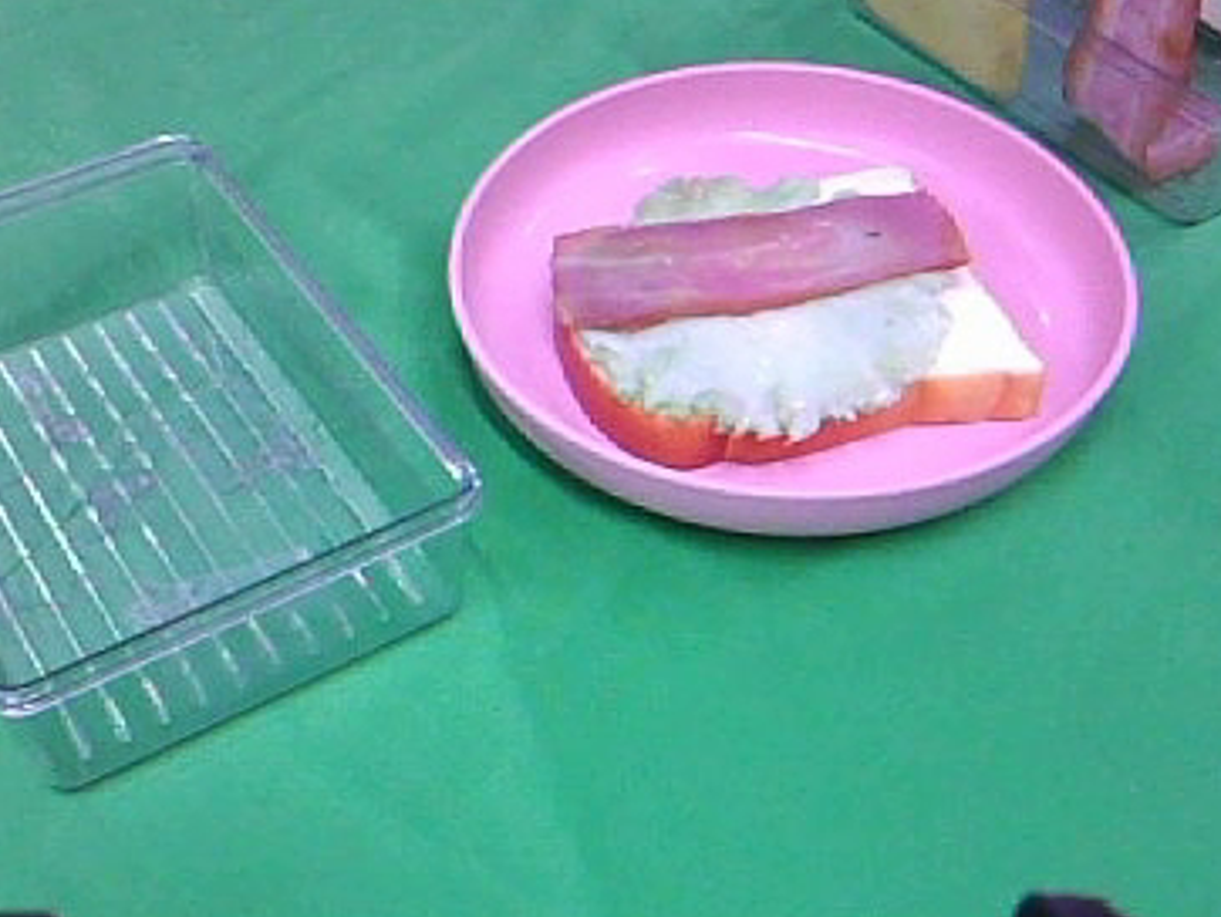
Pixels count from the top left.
From the camera's own point of view, is the container seen at (173,490) toward its left or right?
A: right B: left
Answer: B
Taking x to grow rightward, would the offset dx = x_object - x_centre for the container seen at (173,490) be positive or negative?
A: negative B: positive
Answer: A
